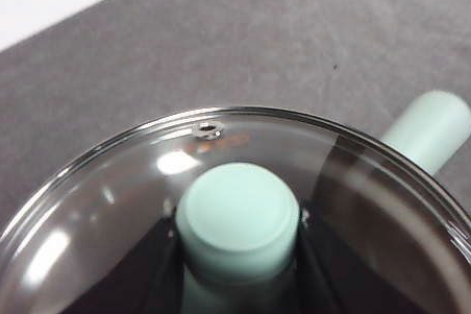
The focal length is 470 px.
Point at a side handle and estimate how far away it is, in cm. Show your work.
Location: (429, 129)
Edges: (407, 107), (456, 150)
Size in the image = sqrt((456 - 407)^2 + (150 - 107)^2) = 65 px
Physical size ≈ 3.1 cm
Distance from the camera = focal length * physical size / size in the image = 470 * 3.1 / 65 = 22.4 cm
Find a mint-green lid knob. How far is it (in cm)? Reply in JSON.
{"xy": [239, 221], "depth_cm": 11.0}
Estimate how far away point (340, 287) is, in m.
0.081
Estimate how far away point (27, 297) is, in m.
0.154
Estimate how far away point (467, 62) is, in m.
0.453
